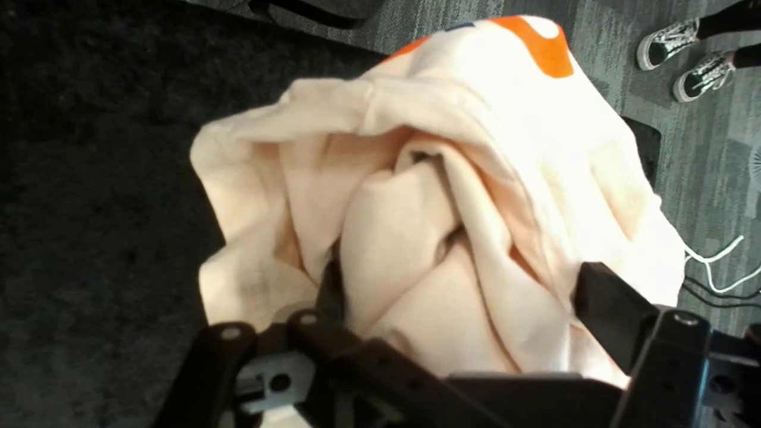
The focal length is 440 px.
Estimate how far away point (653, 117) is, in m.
1.524
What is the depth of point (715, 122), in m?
1.640
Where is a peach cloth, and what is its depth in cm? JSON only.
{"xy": [442, 170], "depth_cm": 14.2}
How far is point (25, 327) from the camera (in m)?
0.142
